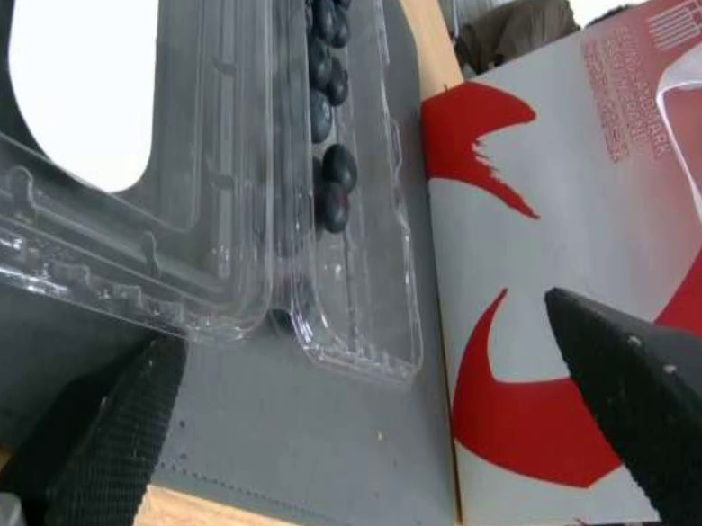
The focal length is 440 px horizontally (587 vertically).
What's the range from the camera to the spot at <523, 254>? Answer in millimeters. 341 mm or so.
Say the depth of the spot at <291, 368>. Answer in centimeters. The spot at <291, 368> sits about 16.0 cm away.
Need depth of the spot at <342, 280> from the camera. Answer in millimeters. Depth: 210 mm.
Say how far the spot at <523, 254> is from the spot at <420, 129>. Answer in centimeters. Roughly 14.3 cm.
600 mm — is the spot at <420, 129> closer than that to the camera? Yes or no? Yes.
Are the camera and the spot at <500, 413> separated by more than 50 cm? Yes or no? No.
